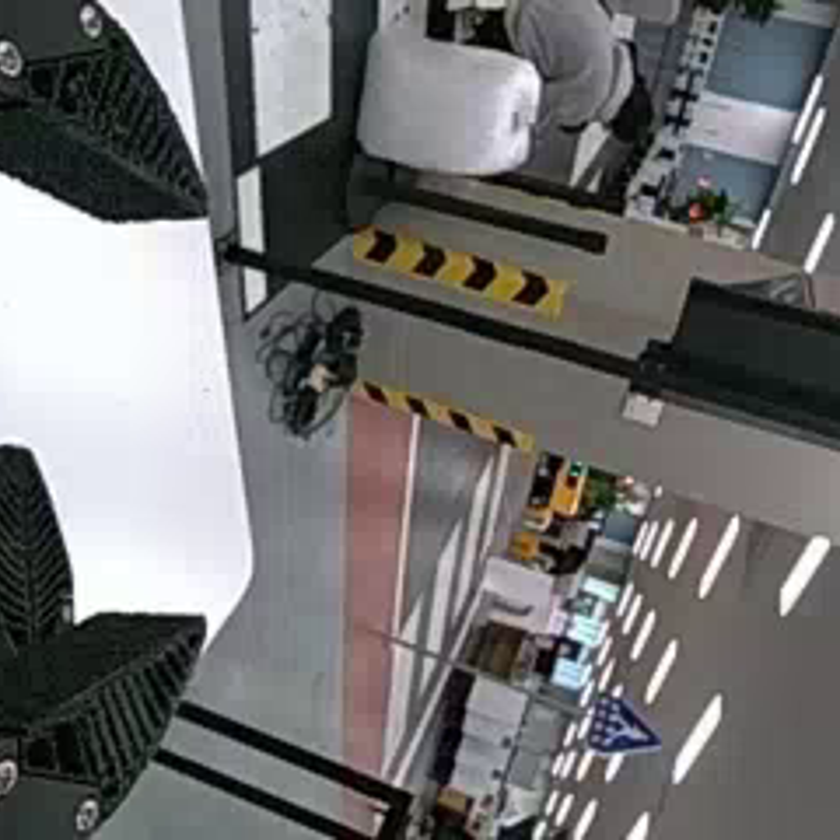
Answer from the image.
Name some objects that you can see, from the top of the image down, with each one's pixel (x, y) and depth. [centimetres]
yellow black striped barrier: [491, 281]; 267.2 cm
yellow black striped barrier: [495, 432]; 307.1 cm
ceiling light: [803, 572]; 517.9 cm
ceiling light: [705, 729]; 626.4 cm

